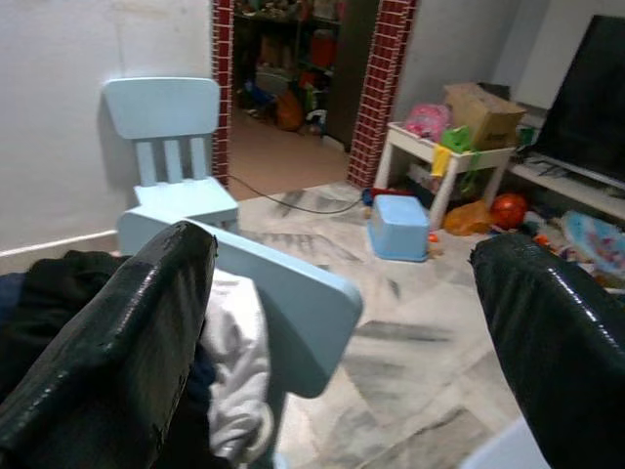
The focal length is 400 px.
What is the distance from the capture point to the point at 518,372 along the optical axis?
3.21 inches

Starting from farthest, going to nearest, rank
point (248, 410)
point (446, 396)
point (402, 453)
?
1. point (446, 396)
2. point (402, 453)
3. point (248, 410)

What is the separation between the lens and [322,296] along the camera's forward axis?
473 mm

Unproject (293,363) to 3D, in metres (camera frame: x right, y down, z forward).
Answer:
(-0.022, 0.178, 0.520)

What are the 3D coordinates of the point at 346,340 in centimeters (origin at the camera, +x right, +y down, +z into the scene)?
(4.4, 13.5, 48.0)

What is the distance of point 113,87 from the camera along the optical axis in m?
1.215

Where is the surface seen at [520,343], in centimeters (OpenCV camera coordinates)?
(4.3, 2.3, 7.9)

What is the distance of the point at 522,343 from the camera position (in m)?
0.079

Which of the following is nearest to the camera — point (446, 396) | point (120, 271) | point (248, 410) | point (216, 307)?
point (120, 271)

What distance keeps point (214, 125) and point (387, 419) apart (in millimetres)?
1105

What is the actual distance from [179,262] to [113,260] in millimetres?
298

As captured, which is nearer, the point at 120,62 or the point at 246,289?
the point at 246,289

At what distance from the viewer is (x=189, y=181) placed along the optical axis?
4.735 feet

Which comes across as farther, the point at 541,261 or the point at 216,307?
the point at 216,307

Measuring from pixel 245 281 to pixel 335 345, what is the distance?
137mm

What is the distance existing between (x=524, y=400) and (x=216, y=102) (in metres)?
1.442

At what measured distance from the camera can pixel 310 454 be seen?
0.942 metres

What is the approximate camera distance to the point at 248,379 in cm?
39.8

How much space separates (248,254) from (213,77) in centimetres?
110.5

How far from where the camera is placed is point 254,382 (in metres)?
0.398

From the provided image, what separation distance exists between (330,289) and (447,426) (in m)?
0.821

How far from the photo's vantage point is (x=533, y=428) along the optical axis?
0.257ft
